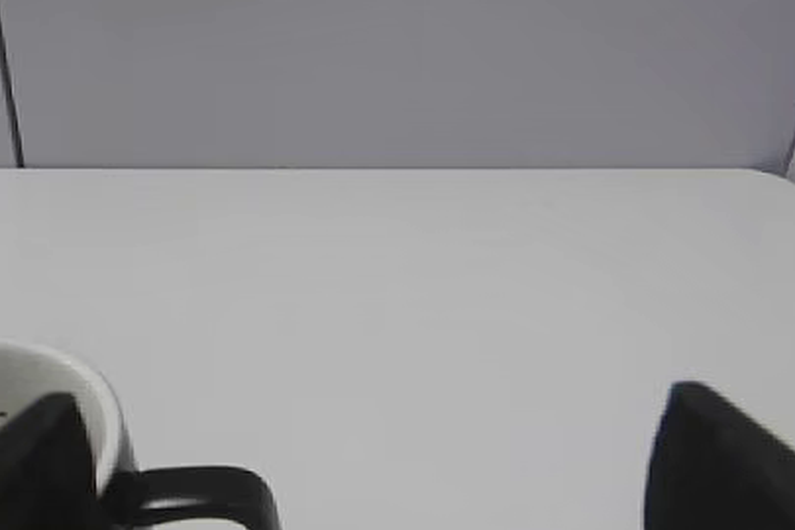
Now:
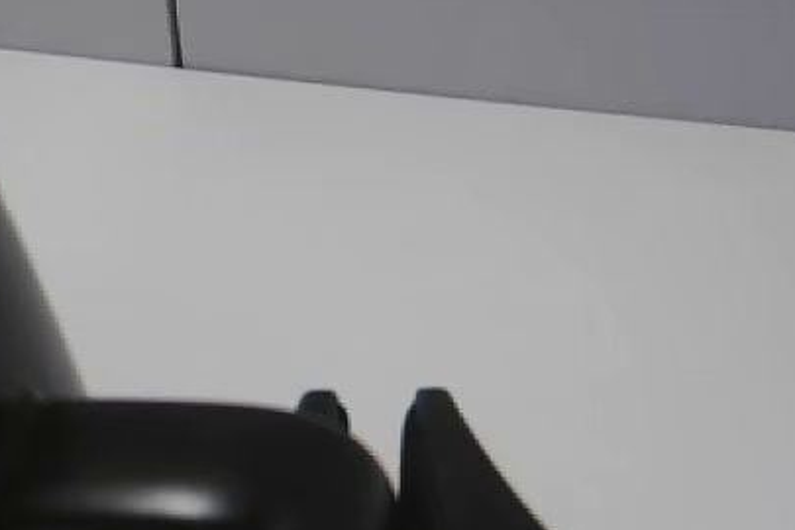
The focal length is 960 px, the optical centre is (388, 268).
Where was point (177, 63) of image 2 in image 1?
[19, 164]
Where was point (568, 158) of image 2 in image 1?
[354, 207]
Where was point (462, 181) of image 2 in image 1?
[276, 234]
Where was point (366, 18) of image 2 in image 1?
[180, 113]
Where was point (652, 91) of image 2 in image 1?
[411, 150]
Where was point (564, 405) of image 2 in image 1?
[373, 383]
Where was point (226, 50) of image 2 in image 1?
[63, 148]
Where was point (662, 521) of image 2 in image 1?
[448, 446]
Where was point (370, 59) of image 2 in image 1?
[186, 145]
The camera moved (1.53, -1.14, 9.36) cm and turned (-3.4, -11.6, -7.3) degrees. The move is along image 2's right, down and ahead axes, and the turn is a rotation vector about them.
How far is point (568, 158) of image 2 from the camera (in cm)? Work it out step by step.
Same point in image 1: (354, 207)
Lens distortion: small
With the camera's turn undone = (354, 207) rotated by (3.4, 11.6, 7.3) degrees = (562, 157)
Disparity in x = 562 - 568 = -6 px, too small to triangulate
Depth by eye ≈ 34.7 cm
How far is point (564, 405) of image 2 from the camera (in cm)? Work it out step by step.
Same point in image 1: (373, 383)
Lens distortion: small
With the camera's turn undone = (373, 383) rotated by (3.4, 11.6, 7.3) degrees = (557, 337)
Disparity in y = 337 - 405 = -68 px
Pixels from centre = 337 - 268 = 69 px
Depth = (focal length * move down - pixels from centre * move ahead) / disparity = (960 * (-1.14) - 69 * 9.36) / (-68) = (-1094.4 - 645.84) / (-68) = -1740.24 / (-68) = 25.6 cm
